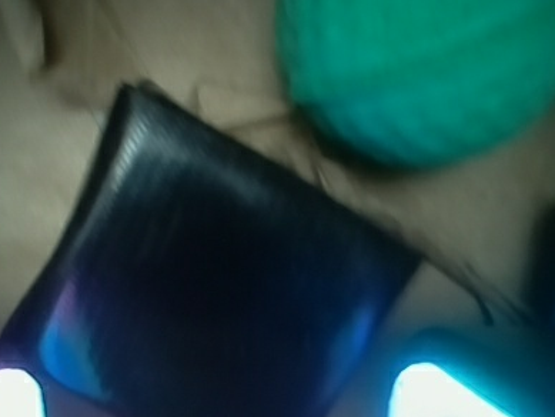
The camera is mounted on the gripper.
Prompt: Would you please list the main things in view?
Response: A dark, shiny packet-like object, a green rounded object, and a brownish surface

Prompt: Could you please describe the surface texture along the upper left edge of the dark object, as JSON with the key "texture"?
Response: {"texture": "fine ridges"}

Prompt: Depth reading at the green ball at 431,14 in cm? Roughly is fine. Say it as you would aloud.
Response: Six centimetres

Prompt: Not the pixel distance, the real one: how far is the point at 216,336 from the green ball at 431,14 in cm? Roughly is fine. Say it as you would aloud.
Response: Five centimetres

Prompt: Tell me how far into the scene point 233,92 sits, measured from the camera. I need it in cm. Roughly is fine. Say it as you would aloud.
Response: Eight centimetres

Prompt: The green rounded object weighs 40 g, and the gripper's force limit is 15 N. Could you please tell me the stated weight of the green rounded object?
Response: 40 g

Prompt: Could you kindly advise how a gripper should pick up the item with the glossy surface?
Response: Grip it gently by an edge

